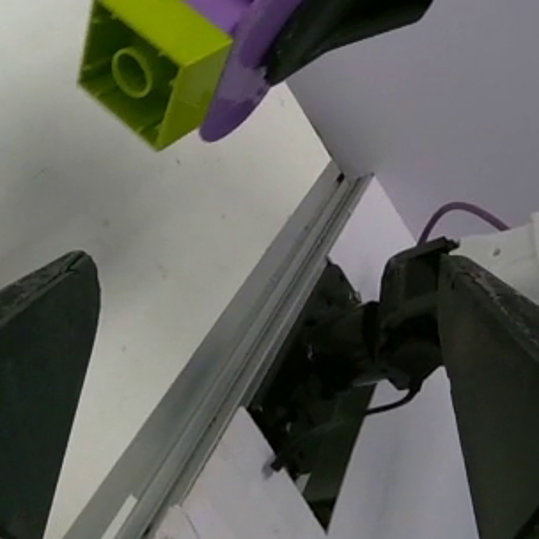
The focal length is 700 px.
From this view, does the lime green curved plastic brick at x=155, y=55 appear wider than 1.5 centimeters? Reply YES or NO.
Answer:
YES
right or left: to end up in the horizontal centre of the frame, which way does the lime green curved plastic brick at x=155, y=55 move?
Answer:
right
